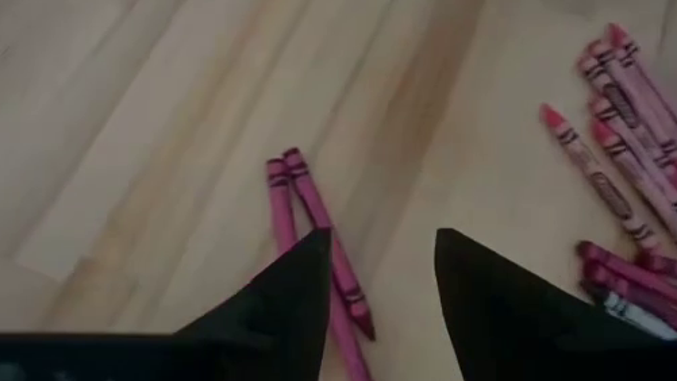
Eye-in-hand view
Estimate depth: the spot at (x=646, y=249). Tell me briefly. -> It's roughly 22 cm from the lens.
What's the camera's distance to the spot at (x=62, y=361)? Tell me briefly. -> Estimated at 3 cm.
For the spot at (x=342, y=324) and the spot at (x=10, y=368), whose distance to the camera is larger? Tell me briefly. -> The more distant is the spot at (x=342, y=324).
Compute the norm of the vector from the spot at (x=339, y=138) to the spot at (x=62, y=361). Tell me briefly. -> About 18 cm, straight-line.
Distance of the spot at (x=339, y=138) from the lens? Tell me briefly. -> Close to 21 cm.
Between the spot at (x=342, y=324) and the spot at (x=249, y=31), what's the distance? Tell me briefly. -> That's roughly 15 cm.
